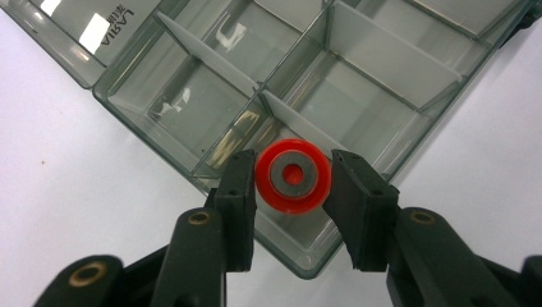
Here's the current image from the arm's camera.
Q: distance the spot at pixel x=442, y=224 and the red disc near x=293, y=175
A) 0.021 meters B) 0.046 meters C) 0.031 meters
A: B
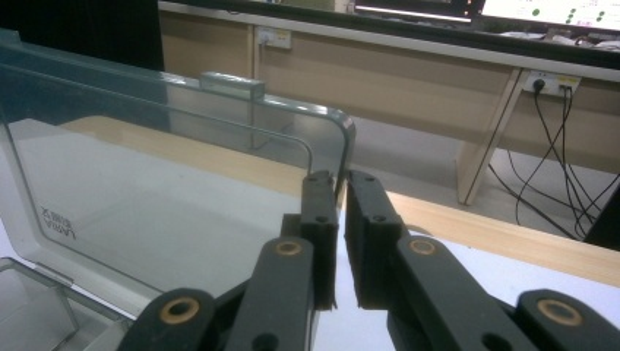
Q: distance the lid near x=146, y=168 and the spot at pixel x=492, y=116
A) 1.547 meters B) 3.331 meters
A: A
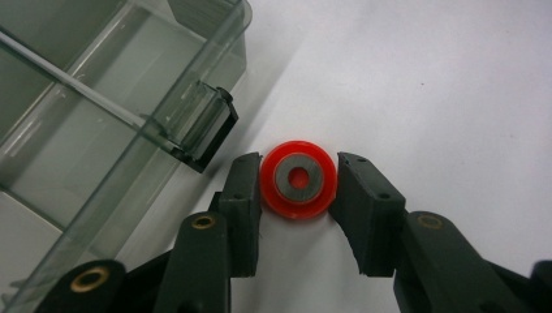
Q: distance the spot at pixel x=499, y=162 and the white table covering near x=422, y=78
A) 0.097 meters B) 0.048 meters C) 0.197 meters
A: B
